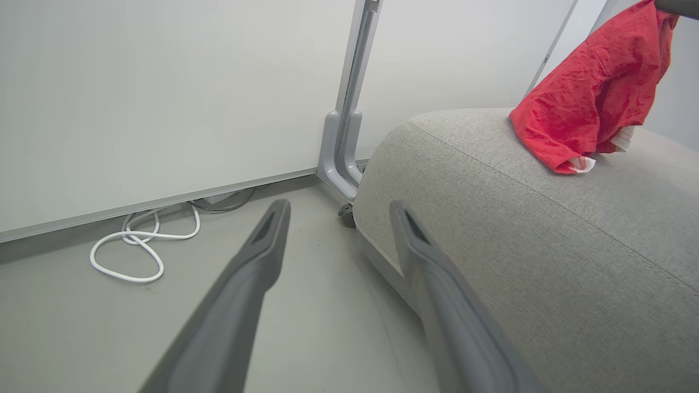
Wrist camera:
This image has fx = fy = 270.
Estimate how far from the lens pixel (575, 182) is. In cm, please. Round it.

29 cm

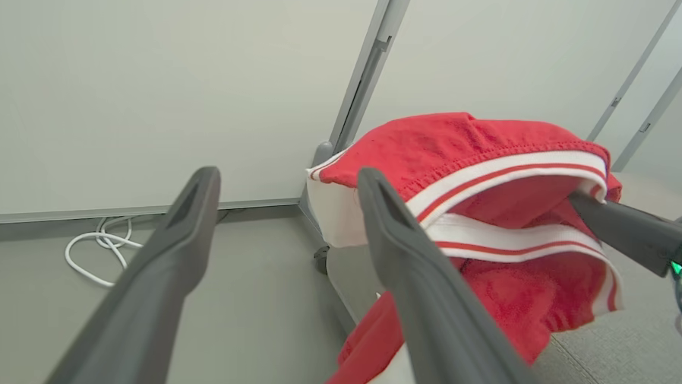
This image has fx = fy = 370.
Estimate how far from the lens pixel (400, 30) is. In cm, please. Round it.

76 cm

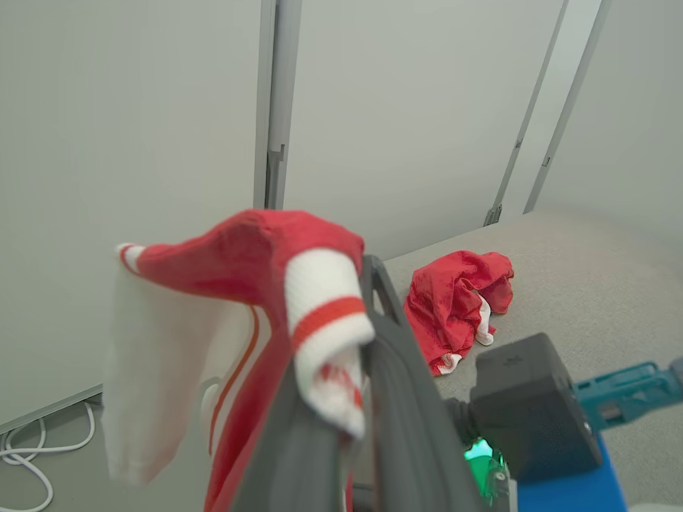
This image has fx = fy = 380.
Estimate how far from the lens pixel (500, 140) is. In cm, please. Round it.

127 cm

